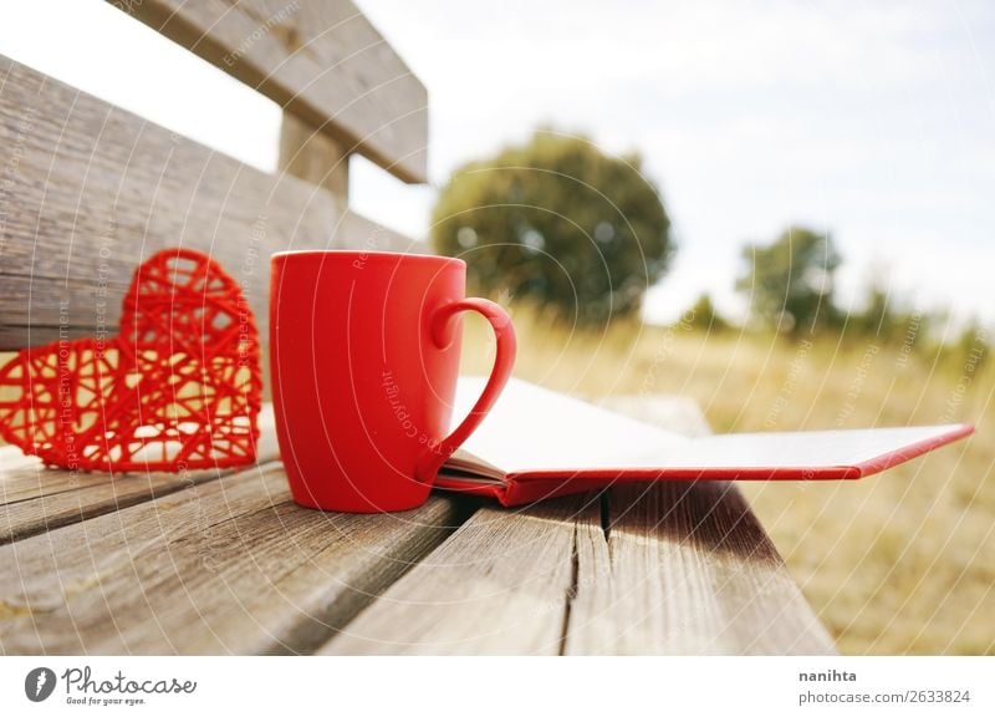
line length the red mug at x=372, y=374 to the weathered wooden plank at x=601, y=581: 5.1 inches
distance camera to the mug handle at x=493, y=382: 18.1 inches
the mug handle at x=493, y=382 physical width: 1.3 inches
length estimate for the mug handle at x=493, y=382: 3.0 inches
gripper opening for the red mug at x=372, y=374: 3.7 inches
